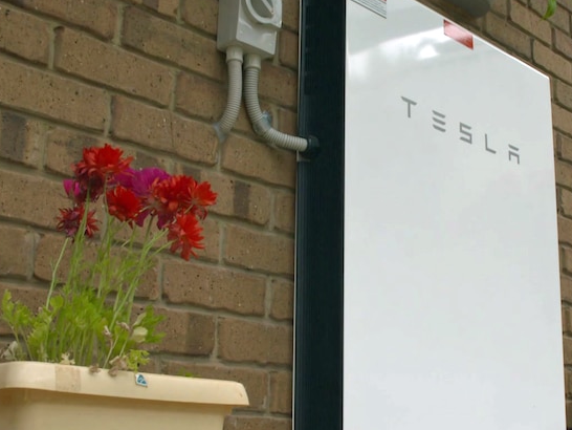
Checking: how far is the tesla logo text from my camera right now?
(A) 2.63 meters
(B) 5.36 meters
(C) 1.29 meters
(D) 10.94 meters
A
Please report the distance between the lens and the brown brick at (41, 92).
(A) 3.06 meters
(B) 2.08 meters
B
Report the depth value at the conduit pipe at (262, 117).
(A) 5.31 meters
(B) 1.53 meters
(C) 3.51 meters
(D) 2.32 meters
D
